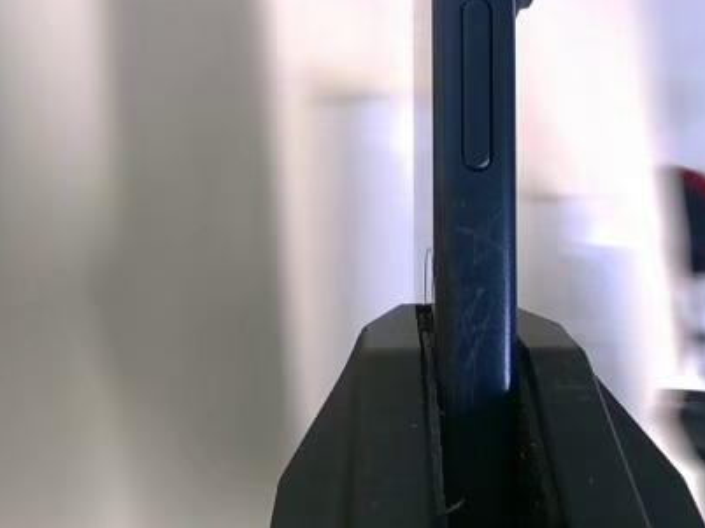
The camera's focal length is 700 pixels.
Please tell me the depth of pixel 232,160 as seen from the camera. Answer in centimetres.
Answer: 19.1 centimetres.
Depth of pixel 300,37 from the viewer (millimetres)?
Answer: 226 millimetres.
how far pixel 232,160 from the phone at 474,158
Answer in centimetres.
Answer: 12.6 centimetres.
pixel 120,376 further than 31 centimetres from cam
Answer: No.
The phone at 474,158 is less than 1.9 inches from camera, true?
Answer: No.
